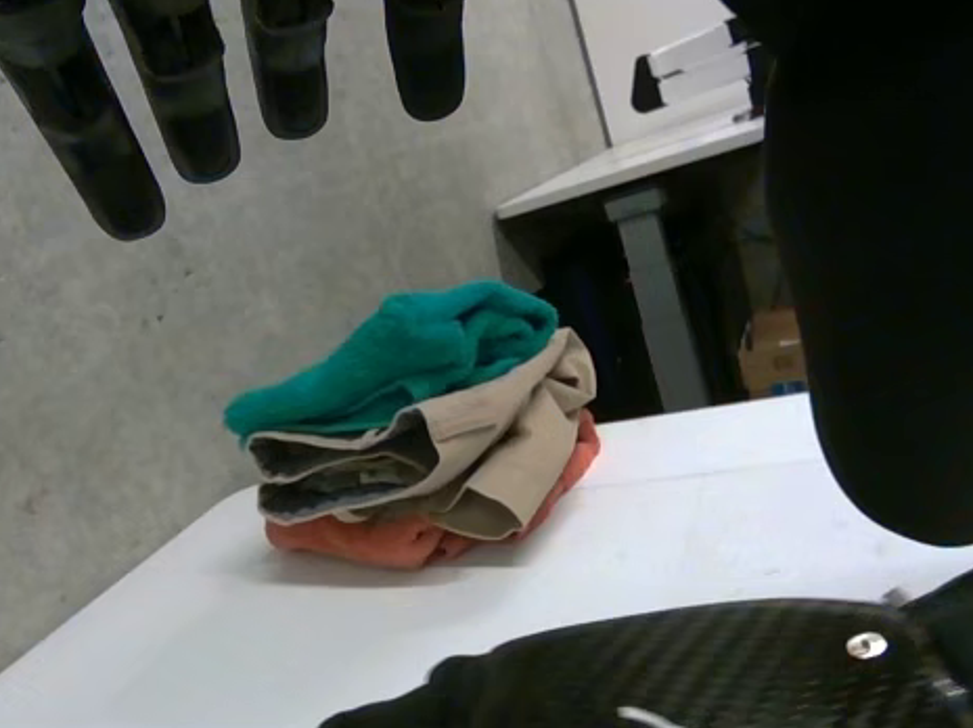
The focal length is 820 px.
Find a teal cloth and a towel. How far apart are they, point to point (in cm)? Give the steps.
Teal cloth: at (430, 344), depth ≈ 50.4 cm
Towel: at (400, 542), depth ≈ 55.3 cm
Difference in the image plane ≈ 13.1 cm
Depth difference = 55.3 - 50.4 = 4.9 cm
Distance = sqrt(difference in the image plane^2 + depth difference^2) = sqrt(13.1^2 + 4.9^2) = 14.0 cm
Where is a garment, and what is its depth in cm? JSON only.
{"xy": [522, 411], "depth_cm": 55.6}
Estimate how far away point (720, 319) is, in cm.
192.7
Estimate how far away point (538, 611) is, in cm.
47.9
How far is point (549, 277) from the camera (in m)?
1.964
